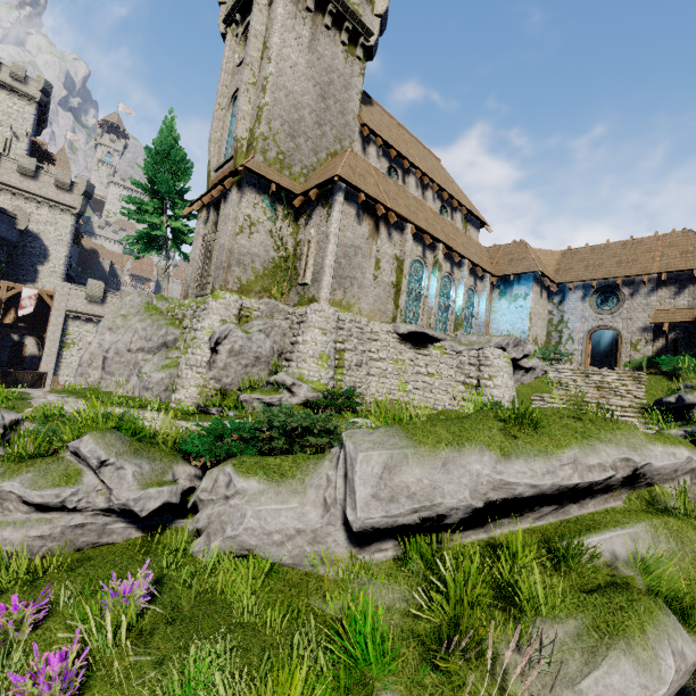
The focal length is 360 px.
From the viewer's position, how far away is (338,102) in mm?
20599

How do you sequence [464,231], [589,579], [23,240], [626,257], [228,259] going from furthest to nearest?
[23,240] > [464,231] > [626,257] > [228,259] > [589,579]

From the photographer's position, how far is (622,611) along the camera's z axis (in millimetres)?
4729

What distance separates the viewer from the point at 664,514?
6.47m

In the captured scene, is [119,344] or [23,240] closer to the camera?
[119,344]

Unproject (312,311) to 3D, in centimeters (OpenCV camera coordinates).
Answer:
(-153, -157, 1557)

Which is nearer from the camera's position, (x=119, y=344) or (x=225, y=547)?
(x=225, y=547)

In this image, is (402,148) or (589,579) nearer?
(589,579)

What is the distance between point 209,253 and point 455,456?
1753cm

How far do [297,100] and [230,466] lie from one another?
19.0 meters

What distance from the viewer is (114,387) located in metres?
17.1

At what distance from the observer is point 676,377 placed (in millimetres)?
18577

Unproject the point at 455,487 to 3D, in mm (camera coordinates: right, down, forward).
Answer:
(1719, 2231, 5790)

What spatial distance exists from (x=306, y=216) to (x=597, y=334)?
2436 cm

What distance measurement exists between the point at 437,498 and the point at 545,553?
2013mm

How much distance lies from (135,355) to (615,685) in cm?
1926

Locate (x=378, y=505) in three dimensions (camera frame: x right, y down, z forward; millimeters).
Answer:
(475, 2487, 5700)

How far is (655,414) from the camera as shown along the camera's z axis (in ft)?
24.1

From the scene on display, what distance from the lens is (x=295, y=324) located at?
16.5 meters

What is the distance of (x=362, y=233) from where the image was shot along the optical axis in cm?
1784

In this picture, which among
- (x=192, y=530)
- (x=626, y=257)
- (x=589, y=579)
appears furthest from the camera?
(x=626, y=257)

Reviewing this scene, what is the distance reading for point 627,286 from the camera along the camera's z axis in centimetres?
2306

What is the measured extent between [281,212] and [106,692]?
17.8 metres
